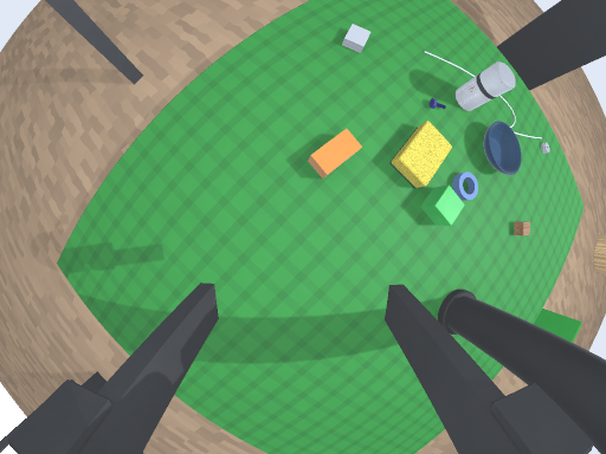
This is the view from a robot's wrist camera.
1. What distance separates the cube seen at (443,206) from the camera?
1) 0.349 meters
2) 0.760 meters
1) 0.349 meters
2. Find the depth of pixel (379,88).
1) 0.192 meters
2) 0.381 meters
2) 0.381 meters
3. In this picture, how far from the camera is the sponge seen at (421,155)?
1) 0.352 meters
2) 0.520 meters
1) 0.352 meters
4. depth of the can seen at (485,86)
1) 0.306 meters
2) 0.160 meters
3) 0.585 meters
1) 0.306 meters
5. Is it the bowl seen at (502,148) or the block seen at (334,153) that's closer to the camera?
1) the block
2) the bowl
1) the block
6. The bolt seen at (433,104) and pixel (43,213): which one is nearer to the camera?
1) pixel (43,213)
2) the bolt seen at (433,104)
2) the bolt seen at (433,104)
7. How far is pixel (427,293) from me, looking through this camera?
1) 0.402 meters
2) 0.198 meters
1) 0.402 meters
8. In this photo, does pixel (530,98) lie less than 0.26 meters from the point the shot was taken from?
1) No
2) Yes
1) No
